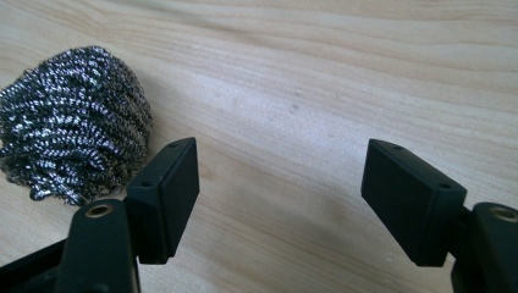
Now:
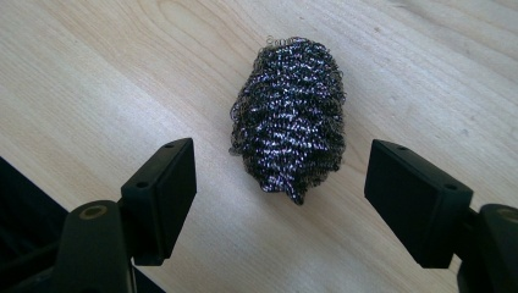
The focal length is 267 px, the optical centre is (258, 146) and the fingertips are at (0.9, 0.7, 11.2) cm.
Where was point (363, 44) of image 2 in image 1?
[178, 60]
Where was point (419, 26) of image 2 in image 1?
[224, 36]
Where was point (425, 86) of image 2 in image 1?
[244, 78]
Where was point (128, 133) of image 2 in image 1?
out of view
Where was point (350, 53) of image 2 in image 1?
[168, 70]
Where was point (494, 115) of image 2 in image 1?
[315, 86]
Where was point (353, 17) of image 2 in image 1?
[166, 43]
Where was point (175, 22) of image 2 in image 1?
out of view
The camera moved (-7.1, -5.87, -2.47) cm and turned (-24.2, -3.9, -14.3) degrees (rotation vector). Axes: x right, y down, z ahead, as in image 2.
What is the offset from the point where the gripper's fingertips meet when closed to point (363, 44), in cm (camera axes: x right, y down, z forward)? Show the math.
Match in image 1: (178, 60)
Lens distortion: small
Without the rotation = (178, 60) rotated by (24.2, 3.9, 14.3) degrees = (224, -113)
Disparity in y = -113 - 44 = -157 px
Pixels from centre = -113 - 146 = -259 px
Depth = (focal length · move down - pixels from centre · move ahead) / disparity = (267 · (-5.87) - (-259) · (-2.47)) / (-157) = (-1567.29 - 639.73) / (-157) = -2207.02 / (-157) = 14.1 cm
Right of the camera = (x - centre x) · depth / focal length = (363 - 258) · 14.1 / 267 = 5.5 cm
Down from the camera = (y - centre y) · depth / focal length = (44 - 146) · 14.1 / 267 = -5.4 cm
Offset = (right, down, depth) - fingertips = (5.5, -5.4, 14.1) - (0.9, 0.7, 11.2) = (4.6, -6.1, 2.9) cm
Would the fingertips close on that exact spot? no
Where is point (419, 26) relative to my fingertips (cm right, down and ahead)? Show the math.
Match in image 1: (224, 36)
Lens distortion: small
Without the rotation = (224, 36) rotated by (24.2, 3.9, 14.3) degrees = (289, -139)
Disparity in y = -139 - 26 = -165 px
Pixels from centre = -139 - 146 = -285 px
Depth = (focal length · move down - pixels from centre · move ahead) / disparity = (267 · (-5.87) - (-285) · (-2.47)) / (-165) = (-1567.29 - 703.95) / (-165) = -2271.24 / (-165) = 13.8 cm
Right of the camera = (x - centre x) · depth / focal length = (419 - 258) · 13.8 / 267 = 8.3 cm
Down from the camera = (y - centre y) · depth / focal length = (26 - 146) · 13.8 / 267 = -6.2 cm
Offset = (right, down, depth) - fingertips = (8.3, -6.2, 13.8) - (0.9, 0.7, 11.2) = (7.4, -6.9, 2.6) cm
Would the fingertips close on that exact spot? no
